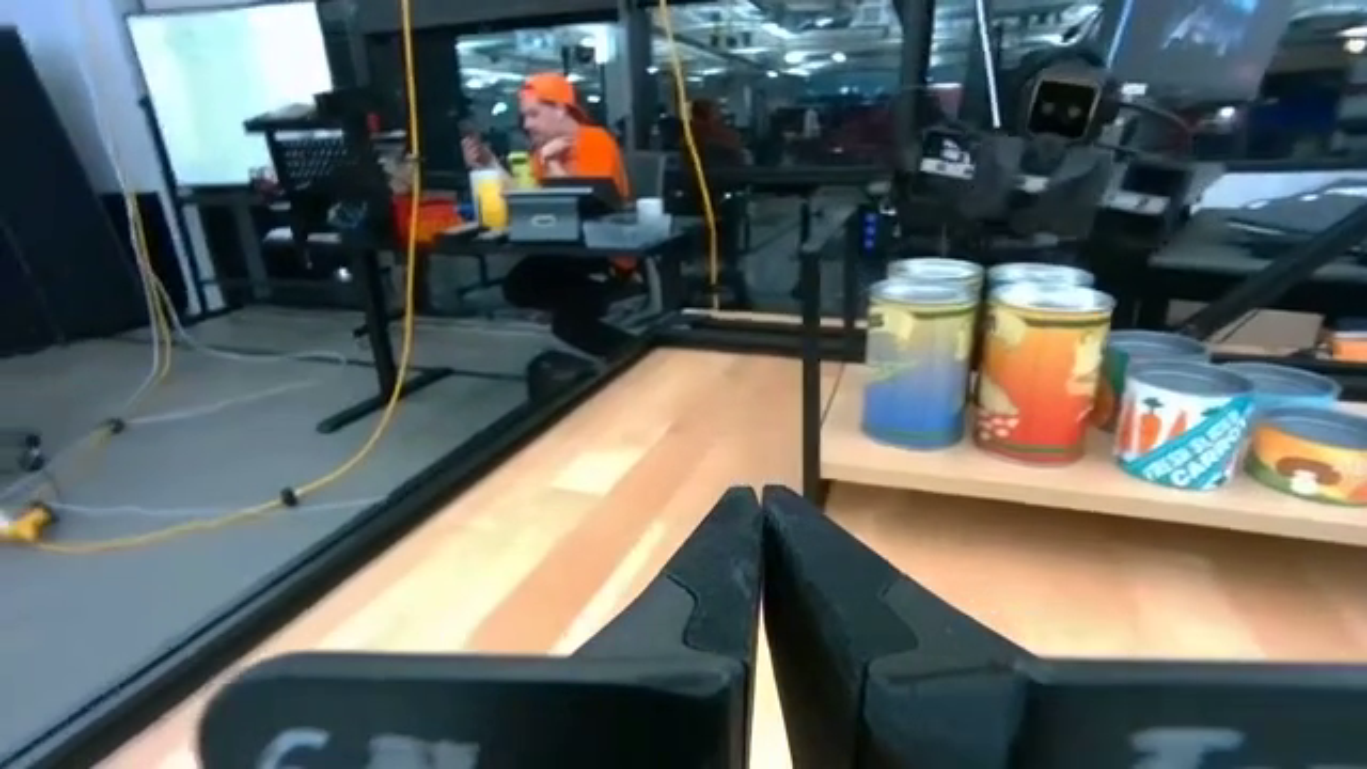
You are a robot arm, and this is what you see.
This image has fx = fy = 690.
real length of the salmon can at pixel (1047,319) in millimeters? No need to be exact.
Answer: Approx. 107 mm.
